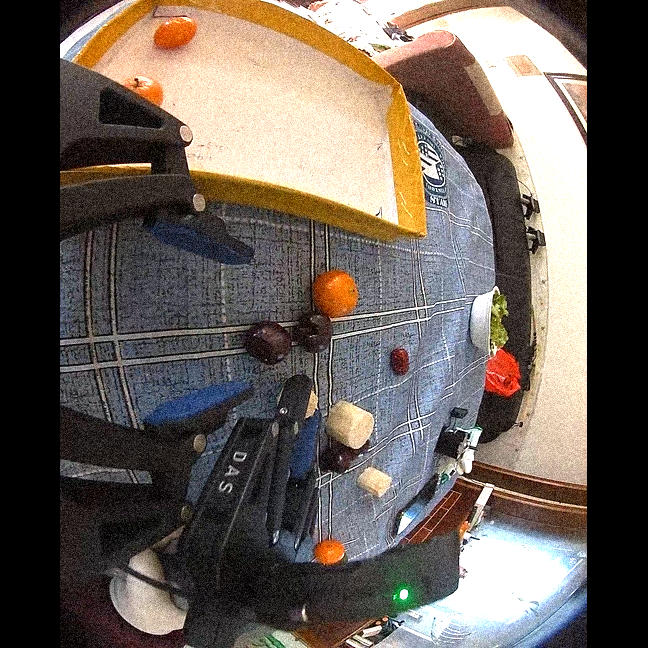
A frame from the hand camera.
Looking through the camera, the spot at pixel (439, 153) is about 0.322 meters away.
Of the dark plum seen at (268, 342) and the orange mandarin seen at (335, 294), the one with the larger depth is the orange mandarin.
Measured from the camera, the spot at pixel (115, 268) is 0.103 meters away.
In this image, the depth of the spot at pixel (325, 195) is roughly 0.188 meters.
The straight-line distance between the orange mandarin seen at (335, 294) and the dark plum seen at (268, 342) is 0.059 meters.
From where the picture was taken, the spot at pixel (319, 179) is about 0.183 meters away.
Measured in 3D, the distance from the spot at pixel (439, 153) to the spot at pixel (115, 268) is 0.478 meters.
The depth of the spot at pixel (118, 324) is 0.107 meters.
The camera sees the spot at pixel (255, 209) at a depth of 0.154 meters.
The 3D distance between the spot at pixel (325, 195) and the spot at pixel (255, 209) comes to 0.066 meters.
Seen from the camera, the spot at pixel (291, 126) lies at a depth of 0.158 meters.
